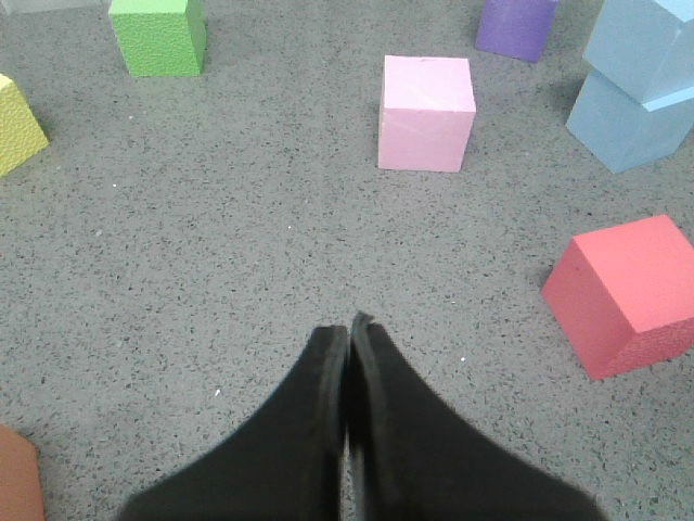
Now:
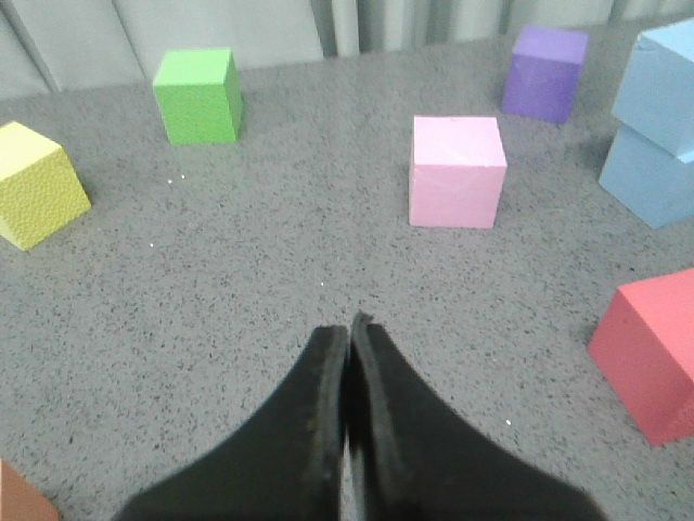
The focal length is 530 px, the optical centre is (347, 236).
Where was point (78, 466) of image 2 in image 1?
[51, 405]
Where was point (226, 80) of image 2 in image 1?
[187, 8]
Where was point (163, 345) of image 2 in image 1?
[130, 288]
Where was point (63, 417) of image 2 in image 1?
[33, 358]
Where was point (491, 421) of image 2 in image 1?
[447, 359]
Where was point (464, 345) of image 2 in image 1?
[426, 288]
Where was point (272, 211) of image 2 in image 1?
[239, 151]
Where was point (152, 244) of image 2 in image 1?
[115, 185]
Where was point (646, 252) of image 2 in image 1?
[605, 197]
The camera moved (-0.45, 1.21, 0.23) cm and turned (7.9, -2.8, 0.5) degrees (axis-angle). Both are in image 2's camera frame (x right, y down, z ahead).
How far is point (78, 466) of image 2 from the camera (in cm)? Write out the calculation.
In image 1: (51, 405)
Lens distortion: small
Without the rotation = (51, 405) rotated by (-7.9, 2.8, -0.5) degrees = (71, 487)
Parallax in y = 487 - 466 = 21 px
Pixels from centre = 487 - 236 = 251 px
Depth = (focal length * move down - pixels from centre * move ahead) / parallax = (530 * 1.21 - 251 * 0.23) / 21 = (641.3 - 57.73) / 21 = 583.57 / 21 = 27.8 cm
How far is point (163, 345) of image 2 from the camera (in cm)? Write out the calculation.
In image 1: (130, 288)
Lens distortion: small
Without the rotation = (130, 288) rotated by (-7.9, 2.8, -0.5) degrees = (156, 363)
Parallax in y = 363 - 345 = 18 px
Pixels from centre = 363 - 236 = 127 px
Depth = (focal length * move down - pixels from centre * move ahead) / parallax = (530 * 1.21 - 127 * 0.23) / 18 = (641.3 - 29.21) / 18 = 612.09 / 18 = 34.0 cm
